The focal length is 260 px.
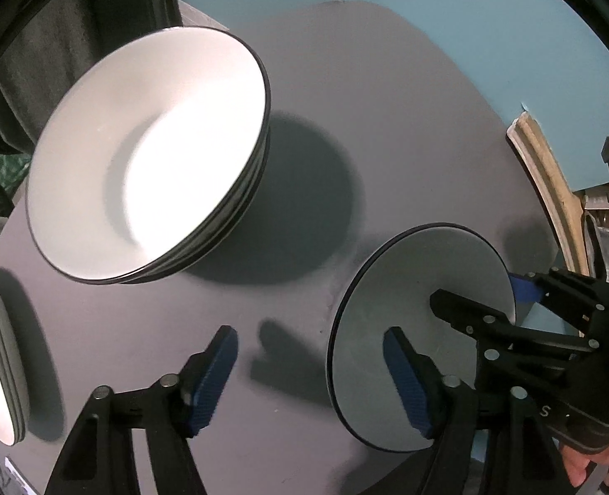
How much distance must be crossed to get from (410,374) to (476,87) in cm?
30.3

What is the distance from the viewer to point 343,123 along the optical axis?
157 mm

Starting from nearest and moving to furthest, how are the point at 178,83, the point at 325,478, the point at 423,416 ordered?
the point at 423,416, the point at 178,83, the point at 325,478

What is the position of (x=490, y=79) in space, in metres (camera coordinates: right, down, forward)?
(0.229, -0.215, 0.201)

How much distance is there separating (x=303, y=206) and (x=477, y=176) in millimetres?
151

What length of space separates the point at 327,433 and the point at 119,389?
5.50 inches

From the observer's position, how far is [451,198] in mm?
163

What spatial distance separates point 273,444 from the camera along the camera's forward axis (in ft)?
0.41

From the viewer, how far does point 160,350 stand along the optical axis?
12.3cm

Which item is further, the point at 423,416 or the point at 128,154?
the point at 128,154

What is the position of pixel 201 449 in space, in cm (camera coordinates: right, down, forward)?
(-6.8, 13.0, 11.6)

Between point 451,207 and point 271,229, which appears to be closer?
point 271,229

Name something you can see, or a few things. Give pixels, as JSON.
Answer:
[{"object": "small plate", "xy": [413, 315]}]

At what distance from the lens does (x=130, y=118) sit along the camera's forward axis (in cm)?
10.4

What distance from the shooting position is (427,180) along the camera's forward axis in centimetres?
16.1

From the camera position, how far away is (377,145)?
0.521ft

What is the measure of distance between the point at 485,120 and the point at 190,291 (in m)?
0.30

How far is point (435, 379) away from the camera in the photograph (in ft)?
0.22
